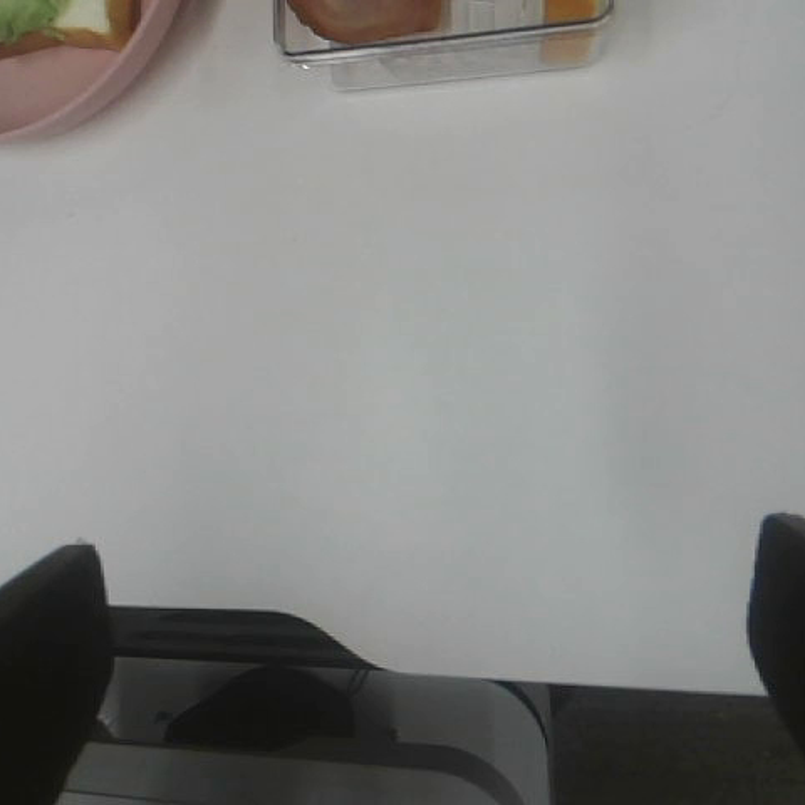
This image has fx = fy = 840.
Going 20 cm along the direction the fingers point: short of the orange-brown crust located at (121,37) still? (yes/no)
yes
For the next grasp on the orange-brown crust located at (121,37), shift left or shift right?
Left, as far as I can tell.
